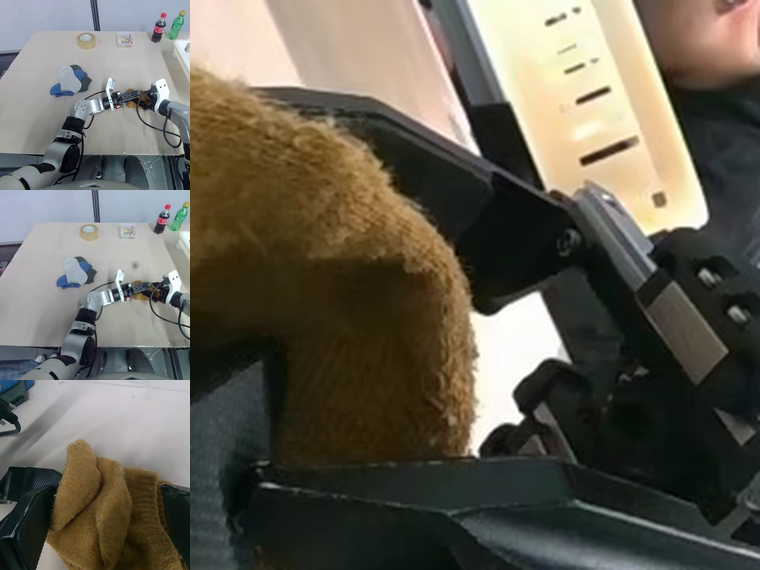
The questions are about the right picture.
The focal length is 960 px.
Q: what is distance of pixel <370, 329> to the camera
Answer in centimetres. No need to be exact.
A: 10 centimetres
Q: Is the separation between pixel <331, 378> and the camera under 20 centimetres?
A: yes
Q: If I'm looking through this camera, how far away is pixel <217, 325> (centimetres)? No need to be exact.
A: 10 centimetres
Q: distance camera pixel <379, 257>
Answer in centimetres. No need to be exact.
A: 10 centimetres
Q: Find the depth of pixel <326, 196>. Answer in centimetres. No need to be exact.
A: 9 centimetres
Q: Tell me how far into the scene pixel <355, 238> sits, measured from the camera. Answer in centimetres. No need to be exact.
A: 10 centimetres
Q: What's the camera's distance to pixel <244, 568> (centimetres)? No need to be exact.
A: 9 centimetres
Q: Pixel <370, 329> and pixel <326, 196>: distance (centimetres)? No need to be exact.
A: 2 centimetres
